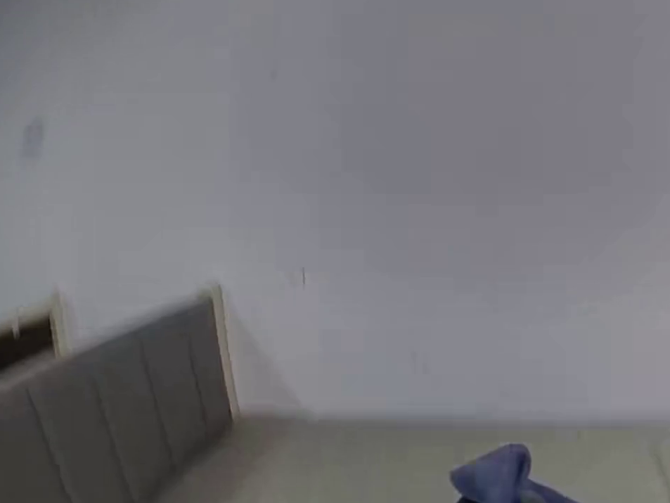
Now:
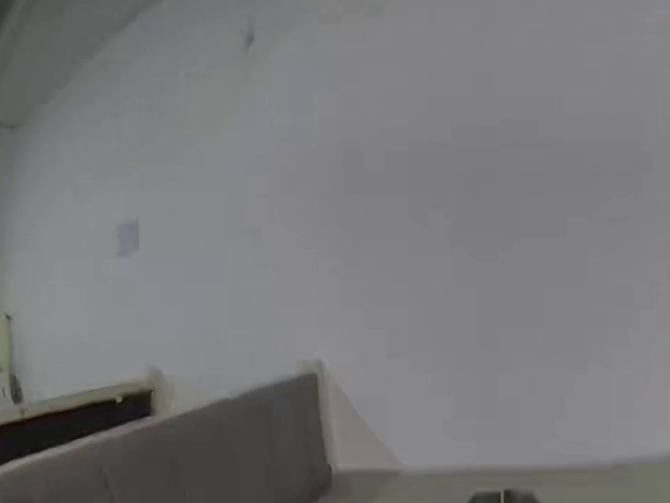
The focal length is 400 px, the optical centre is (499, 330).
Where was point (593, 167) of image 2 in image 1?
[554, 84]
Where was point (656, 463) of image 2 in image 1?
[587, 428]
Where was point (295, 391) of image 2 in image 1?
[192, 321]
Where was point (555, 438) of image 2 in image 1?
[476, 390]
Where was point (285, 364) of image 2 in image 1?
[183, 290]
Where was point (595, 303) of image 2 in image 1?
[536, 242]
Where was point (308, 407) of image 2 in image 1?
[206, 341]
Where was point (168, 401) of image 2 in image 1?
[67, 327]
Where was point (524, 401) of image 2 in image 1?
[444, 346]
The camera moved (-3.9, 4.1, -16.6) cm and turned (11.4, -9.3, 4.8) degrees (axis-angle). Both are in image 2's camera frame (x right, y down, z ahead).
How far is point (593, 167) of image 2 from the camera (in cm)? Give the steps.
In image 1: (554, 84)
Lens distortion: too large to triangulate
Estimated depth ≈ 113.0 cm
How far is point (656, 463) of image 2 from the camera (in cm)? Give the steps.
In image 1: (587, 428)
Lens distortion: too large to triangulate
Estimated depth ≈ 111.0 cm
